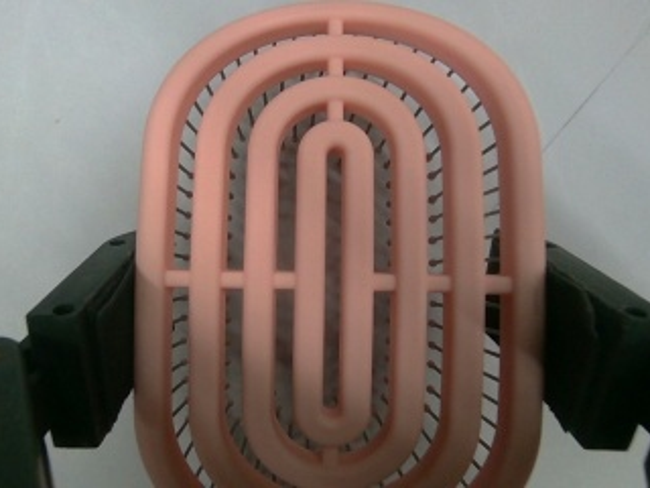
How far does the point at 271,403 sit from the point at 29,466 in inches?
1.55

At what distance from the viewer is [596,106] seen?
0.133 m

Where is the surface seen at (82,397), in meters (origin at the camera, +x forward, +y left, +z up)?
(0.060, 0.035, -0.022)

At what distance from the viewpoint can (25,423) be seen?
0.153 ft

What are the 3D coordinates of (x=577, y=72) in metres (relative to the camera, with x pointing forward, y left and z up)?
(0.132, -0.072, 0.049)

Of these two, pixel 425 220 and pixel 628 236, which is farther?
pixel 628 236

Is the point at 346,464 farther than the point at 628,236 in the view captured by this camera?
No

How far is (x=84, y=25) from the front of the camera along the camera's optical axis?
110mm

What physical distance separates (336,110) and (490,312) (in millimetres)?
45

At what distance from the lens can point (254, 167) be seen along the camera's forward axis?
7.7 cm

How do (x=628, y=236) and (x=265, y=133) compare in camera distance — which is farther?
(x=628, y=236)

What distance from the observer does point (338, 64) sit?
0.081 meters

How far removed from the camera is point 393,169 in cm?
7.9

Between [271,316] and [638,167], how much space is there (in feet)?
0.393

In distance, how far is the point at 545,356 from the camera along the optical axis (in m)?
0.078

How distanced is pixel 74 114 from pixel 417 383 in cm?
10.4

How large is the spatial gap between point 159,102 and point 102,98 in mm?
45

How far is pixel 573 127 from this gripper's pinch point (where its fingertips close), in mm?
85

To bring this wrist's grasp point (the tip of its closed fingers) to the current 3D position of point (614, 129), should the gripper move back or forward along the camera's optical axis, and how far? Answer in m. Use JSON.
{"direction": "forward", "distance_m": 0.020}

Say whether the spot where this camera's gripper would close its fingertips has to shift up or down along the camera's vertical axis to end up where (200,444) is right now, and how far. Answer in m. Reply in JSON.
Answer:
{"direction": "down", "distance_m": 0.026}

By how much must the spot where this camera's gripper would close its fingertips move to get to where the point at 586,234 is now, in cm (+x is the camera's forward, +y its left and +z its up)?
(1.8, -7.4, 1.1)

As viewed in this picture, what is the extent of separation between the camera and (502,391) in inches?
3.04

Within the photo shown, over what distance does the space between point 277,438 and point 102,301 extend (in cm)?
3.7

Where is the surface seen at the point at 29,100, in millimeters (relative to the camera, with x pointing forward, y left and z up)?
(107, 77, 37)

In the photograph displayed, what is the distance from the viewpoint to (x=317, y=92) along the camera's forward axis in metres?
0.079
